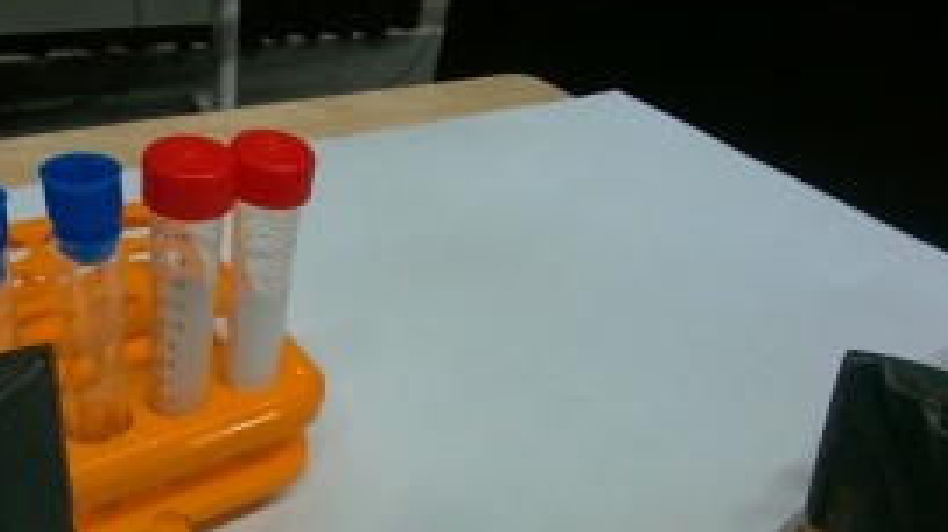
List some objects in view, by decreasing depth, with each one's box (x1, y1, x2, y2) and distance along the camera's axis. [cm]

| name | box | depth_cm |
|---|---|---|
| clear glass test tube | [224, 130, 315, 392] | 17.5 |
| clear glass test tube | [143, 136, 234, 416] | 16.2 |
| blue-capped test tube | [38, 150, 129, 444] | 15.2 |

